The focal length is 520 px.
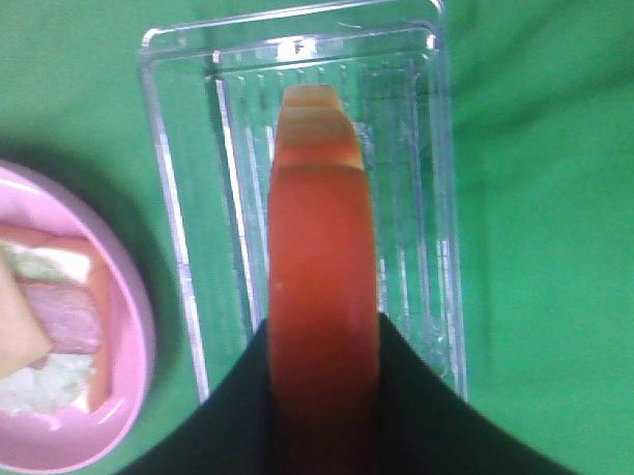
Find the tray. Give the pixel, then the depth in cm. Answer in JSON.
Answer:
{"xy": [192, 301], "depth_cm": 26.0}

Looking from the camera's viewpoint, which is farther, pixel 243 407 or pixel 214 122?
pixel 214 122

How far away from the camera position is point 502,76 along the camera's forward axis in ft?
0.791

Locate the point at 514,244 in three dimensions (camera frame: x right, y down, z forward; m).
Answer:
(0.099, 0.004, 0.261)

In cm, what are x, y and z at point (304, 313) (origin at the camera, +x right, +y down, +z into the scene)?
(-0.2, 1.2, 7.9)

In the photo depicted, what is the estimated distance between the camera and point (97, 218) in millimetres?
289

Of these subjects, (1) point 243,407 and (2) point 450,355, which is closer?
(1) point 243,407

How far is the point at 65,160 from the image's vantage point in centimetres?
30.7

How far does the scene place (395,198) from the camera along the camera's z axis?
0.874 ft

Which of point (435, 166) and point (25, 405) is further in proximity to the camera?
point (25, 405)

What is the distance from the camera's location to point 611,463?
0.278 metres

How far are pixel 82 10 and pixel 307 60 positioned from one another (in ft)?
0.422

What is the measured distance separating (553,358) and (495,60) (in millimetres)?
153

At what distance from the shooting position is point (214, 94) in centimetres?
27.3

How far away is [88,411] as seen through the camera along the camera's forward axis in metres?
0.327

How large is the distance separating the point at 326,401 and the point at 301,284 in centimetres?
1.9

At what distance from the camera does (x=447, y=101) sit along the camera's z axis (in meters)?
0.249

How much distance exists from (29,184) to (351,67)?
0.588ft
